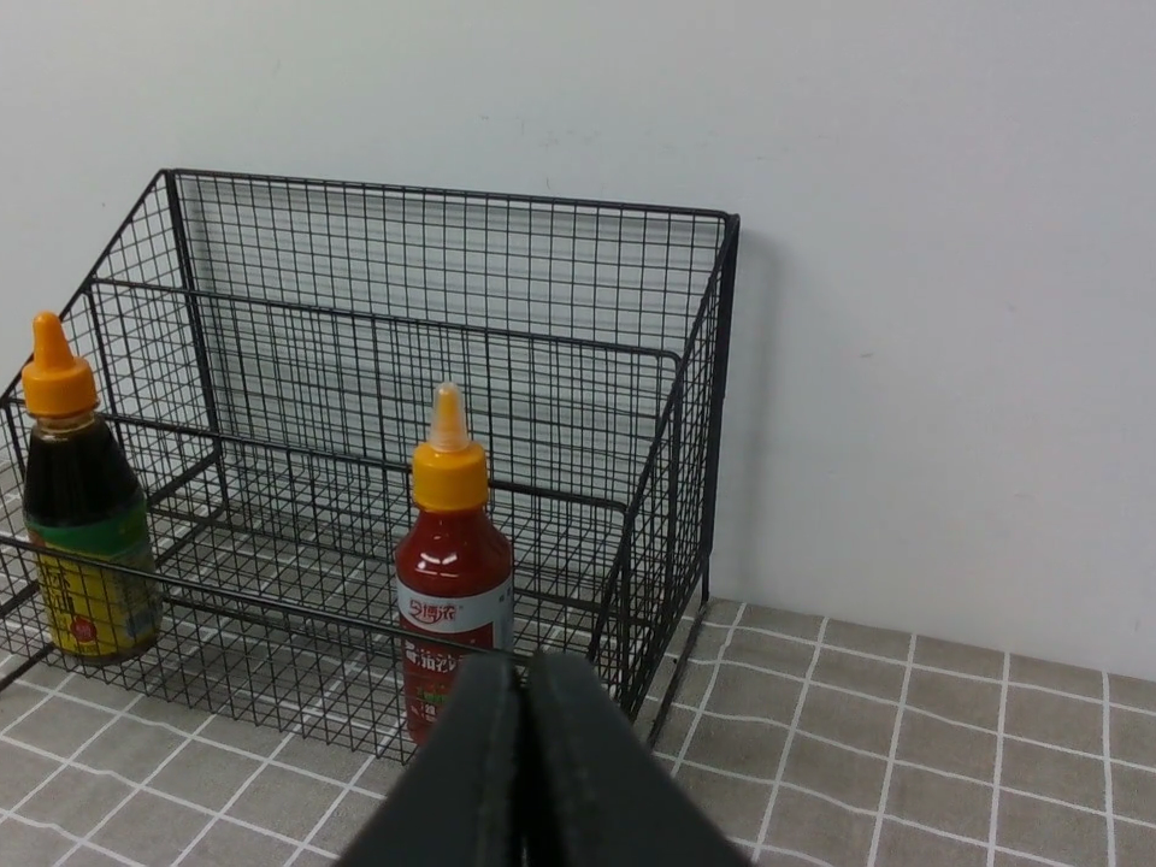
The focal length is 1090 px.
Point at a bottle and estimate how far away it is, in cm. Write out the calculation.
Position in the image: (87, 519)
Endpoints: (40, 313), (119, 660)
Size in the image = √((119 - 40)² + (660 - 313)²) = 356 px
Real size ≈ 18.5 cm
Depth = focal length · real size / size in the image = 1090 · 18.5 / 356 = 56.6 cm
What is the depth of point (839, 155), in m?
0.53
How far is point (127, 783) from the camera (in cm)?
57.2
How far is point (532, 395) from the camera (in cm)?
66.3
